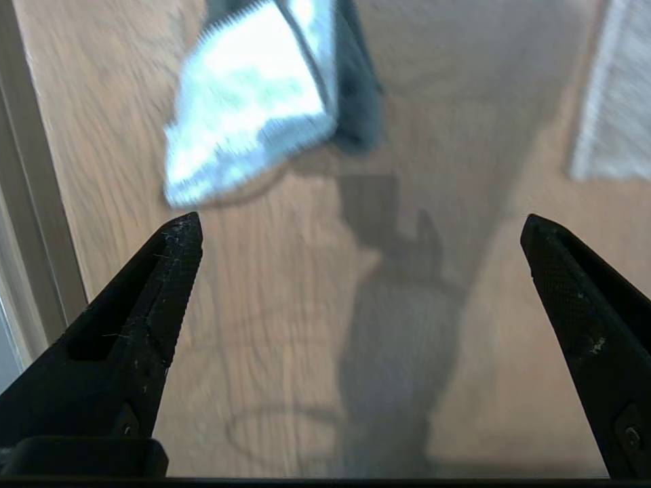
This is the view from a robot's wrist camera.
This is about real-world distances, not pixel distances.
How far do you reckon the spot at (3, 160) is from the spot at (7, 22)? 89 mm
How much distance separates the camera from the spot at (221, 173)? 265 mm
I wonder if the spot at (282, 95) is further away from the camera than the spot at (395, 124). Return a boolean. False
Tell me the distance from the viewpoint to the spot at (7, 22). 291 mm
Tell me the distance from the viewpoint to the spot at (3, 160). 295 mm
what's the real distance the spot at (304, 165) to the spot at (395, 124) 74 mm
How far is the spot at (304, 165) from me, looking through this camera? 337 mm
